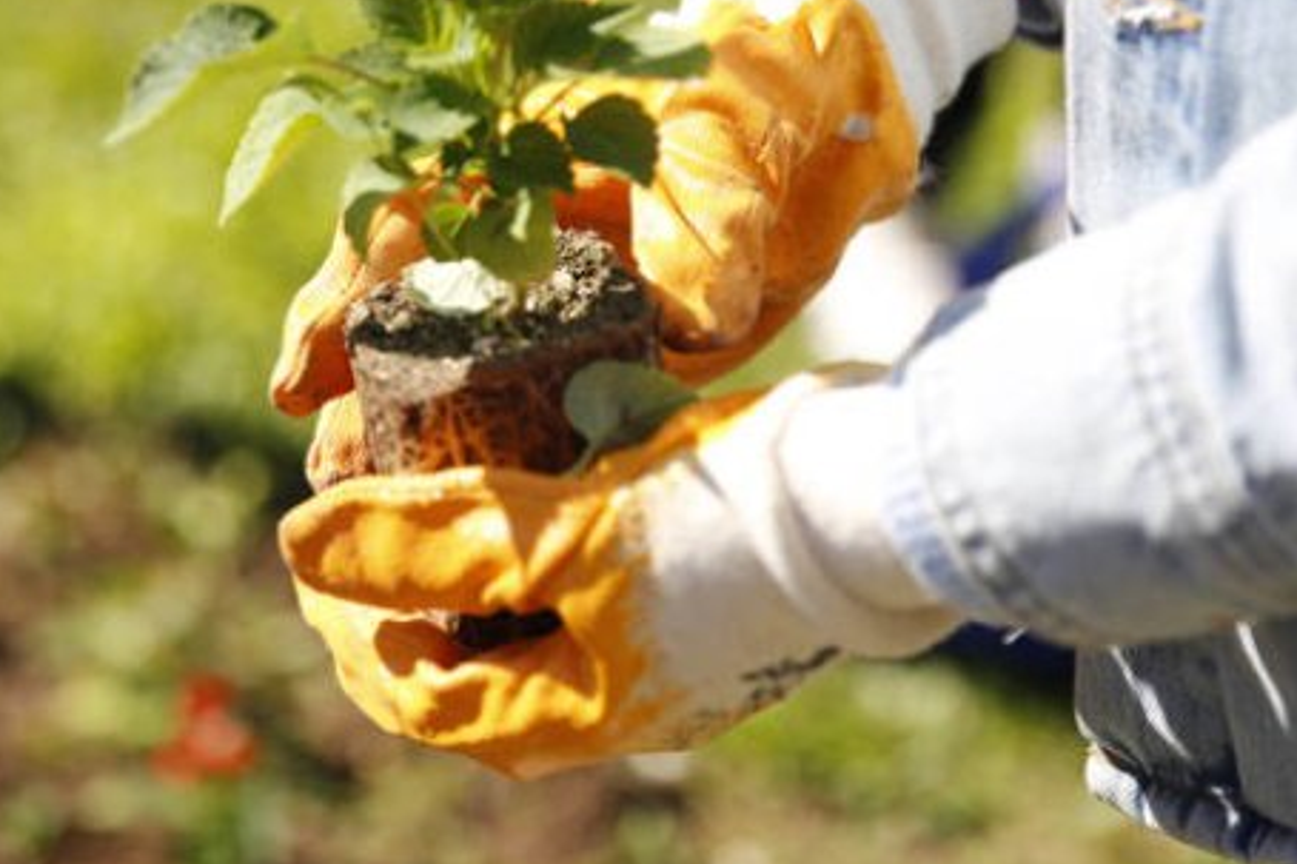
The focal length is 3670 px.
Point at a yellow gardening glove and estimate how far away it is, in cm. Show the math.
Position in the image: (617, 585)
Edge pixels: (309, 614), (953, 614)
Apparent span = 953 - 309 = 644 px
Physical span: about 19.2 cm
Depth = focal length * physical span / apparent span = 3670 * 19.2 / 644 = 109.4 cm
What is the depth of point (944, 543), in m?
1.014
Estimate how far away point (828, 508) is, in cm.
104.9
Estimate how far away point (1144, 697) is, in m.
1.144
